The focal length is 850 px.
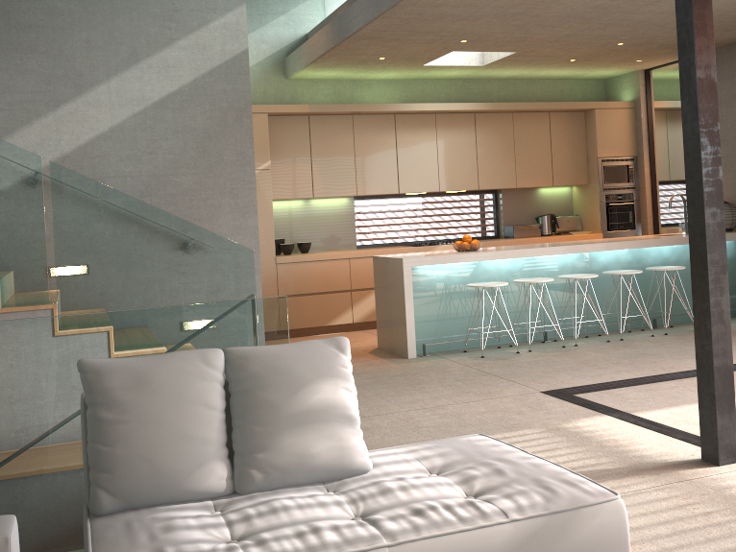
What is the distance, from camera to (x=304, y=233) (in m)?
10.0

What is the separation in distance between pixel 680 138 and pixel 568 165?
5.91 feet

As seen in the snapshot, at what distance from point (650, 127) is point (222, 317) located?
8.46 metres

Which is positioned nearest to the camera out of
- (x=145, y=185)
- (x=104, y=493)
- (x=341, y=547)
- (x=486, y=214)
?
(x=341, y=547)

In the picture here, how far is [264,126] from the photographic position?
30.1ft

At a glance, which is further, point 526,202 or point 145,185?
point 526,202

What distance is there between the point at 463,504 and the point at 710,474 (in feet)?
6.29

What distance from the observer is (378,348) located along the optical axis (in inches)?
327

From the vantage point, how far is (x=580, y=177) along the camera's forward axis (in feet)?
35.4

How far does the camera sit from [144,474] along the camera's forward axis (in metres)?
2.81

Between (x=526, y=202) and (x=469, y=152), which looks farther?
(x=526, y=202)

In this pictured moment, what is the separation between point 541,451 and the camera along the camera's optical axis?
15.0 ft

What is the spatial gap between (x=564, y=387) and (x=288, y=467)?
11.7 ft

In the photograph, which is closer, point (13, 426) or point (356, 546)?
point (356, 546)

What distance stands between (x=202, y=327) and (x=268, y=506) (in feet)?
3.49

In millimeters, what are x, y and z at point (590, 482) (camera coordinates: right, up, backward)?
(723, -668, -2810)

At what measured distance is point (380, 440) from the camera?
5.00m

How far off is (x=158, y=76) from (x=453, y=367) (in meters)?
3.41

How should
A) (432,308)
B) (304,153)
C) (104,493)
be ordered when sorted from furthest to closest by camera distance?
(304,153) → (432,308) → (104,493)

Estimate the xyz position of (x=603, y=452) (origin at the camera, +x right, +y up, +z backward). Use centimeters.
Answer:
(123, -92, -450)

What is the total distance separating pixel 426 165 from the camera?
1007cm

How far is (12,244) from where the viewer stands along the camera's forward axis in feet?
17.4

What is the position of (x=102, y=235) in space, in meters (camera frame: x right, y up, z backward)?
(-1.71, 0.26, -5.47)
